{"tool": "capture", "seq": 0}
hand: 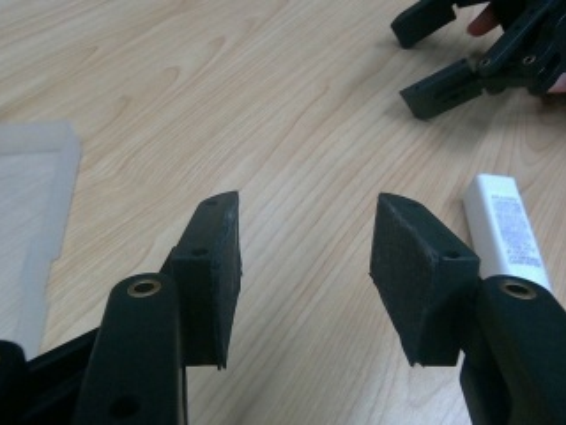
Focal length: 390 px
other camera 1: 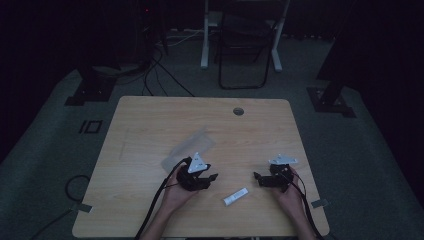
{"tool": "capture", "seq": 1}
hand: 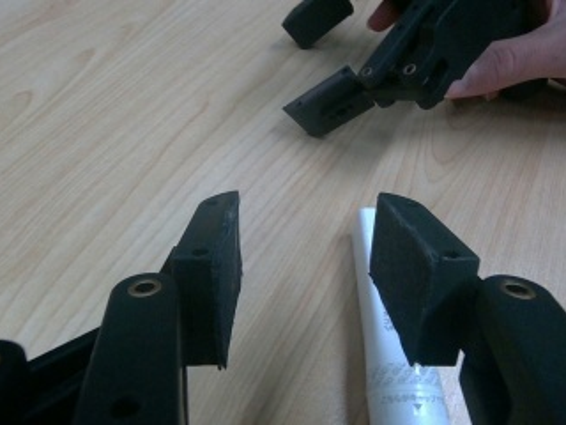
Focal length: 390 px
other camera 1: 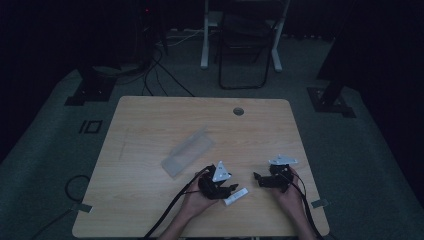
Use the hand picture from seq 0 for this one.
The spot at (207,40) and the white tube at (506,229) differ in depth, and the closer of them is the white tube at (506,229).
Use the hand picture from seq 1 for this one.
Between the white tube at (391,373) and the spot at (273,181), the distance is 103 millimeters.
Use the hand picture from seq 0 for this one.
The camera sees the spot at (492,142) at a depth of 235 millimeters.
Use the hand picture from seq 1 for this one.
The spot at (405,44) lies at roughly 163 millimeters from the camera.
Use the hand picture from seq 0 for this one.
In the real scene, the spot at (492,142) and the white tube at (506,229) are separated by 86 millimeters, point to point.
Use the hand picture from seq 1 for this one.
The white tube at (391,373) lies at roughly 121 millimeters from the camera.
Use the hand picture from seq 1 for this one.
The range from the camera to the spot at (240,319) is 151 millimeters.
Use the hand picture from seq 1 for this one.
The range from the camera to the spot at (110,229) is 170 millimeters.
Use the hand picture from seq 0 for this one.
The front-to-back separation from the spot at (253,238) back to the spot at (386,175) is 28 millimeters.
